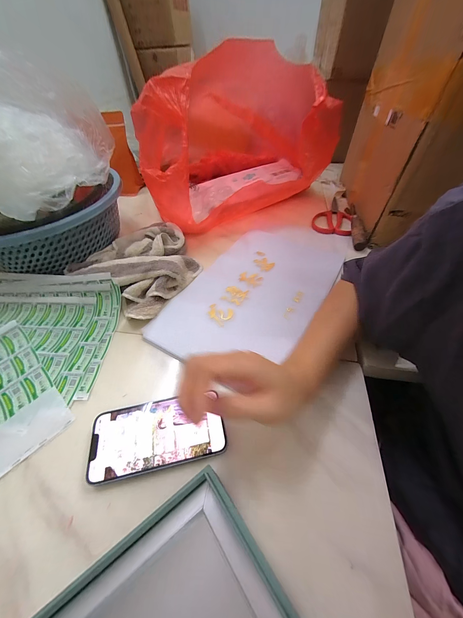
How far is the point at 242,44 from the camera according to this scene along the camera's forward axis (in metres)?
0.443

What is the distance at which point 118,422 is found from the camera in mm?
267

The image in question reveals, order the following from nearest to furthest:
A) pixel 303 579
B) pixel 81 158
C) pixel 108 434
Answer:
pixel 303 579
pixel 108 434
pixel 81 158

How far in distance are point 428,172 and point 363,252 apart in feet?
0.496

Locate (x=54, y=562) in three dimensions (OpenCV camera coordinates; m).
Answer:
(-0.155, 0.222, 0.204)

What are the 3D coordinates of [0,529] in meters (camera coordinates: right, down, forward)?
(-0.220, 0.210, 0.222)

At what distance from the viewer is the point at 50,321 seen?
37.5cm

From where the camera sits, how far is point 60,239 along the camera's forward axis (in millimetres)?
383

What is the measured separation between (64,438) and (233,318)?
0.846 ft

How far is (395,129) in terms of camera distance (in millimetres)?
409

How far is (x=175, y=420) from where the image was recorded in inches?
10.63

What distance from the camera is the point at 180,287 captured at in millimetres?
423

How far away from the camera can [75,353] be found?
33.6 cm

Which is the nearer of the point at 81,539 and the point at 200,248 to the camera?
the point at 81,539

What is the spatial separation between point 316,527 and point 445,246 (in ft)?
0.862

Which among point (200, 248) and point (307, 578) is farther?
point (200, 248)

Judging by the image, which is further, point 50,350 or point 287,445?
point 50,350

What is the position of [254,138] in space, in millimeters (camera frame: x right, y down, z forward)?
(73, -540, 739)

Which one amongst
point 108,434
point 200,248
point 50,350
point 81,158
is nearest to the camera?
point 108,434

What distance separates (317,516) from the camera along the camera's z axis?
22.0cm

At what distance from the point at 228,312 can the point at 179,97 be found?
37.0 centimetres

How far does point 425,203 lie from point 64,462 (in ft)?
2.067

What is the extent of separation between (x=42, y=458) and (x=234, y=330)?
27.0cm
